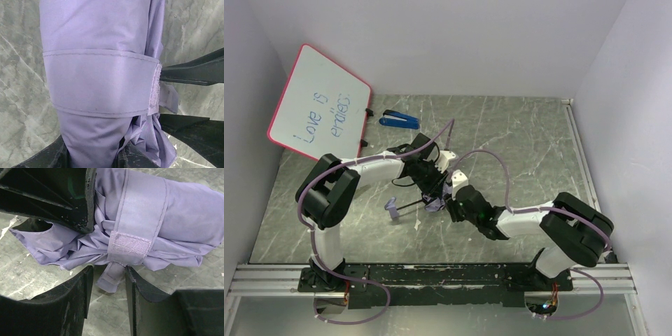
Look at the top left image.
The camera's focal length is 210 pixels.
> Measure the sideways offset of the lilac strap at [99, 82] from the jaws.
right: 0.4 centimetres
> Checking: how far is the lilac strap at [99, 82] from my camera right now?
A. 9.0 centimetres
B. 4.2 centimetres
A
